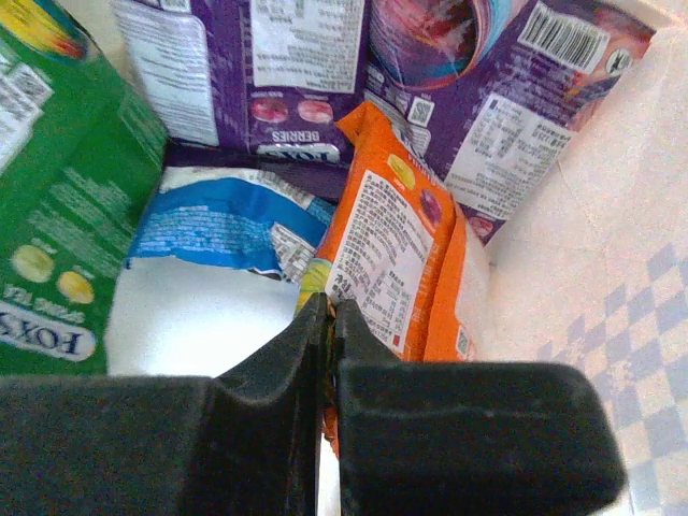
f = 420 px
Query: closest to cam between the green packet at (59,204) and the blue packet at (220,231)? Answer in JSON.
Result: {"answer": "green packet"}
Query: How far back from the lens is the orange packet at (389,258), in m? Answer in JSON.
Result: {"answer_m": 0.178}
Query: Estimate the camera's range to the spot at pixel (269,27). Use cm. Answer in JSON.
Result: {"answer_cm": 18.5}
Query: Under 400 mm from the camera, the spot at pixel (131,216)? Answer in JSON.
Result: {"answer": true}
